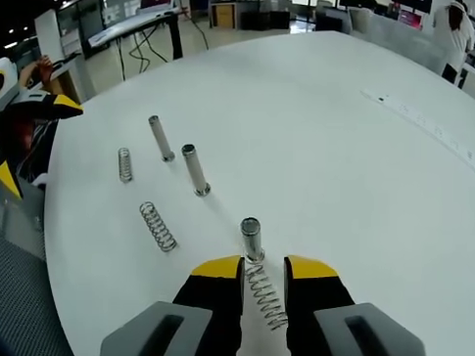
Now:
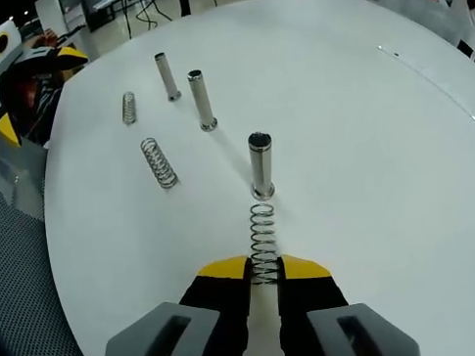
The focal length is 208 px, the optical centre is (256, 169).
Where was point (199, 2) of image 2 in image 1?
[191, 34]
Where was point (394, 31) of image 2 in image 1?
[379, 69]
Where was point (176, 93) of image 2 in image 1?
[170, 154]
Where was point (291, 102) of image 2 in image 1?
[278, 165]
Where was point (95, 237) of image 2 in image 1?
[101, 289]
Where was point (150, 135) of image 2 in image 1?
[148, 198]
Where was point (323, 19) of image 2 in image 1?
[310, 63]
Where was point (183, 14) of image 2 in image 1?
[175, 56]
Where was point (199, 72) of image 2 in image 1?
[192, 147]
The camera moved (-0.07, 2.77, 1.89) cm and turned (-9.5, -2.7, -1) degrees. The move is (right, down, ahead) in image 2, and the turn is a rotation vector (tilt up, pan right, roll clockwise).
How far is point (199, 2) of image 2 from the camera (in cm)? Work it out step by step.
Match in image 1: (191, 34)
Lens distortion: too large to triangulate
Depth ≈ 285.5 cm
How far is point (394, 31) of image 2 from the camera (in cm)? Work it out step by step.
Match in image 1: (379, 69)
Lens distortion: too large to triangulate
Depth ≈ 39.0 cm
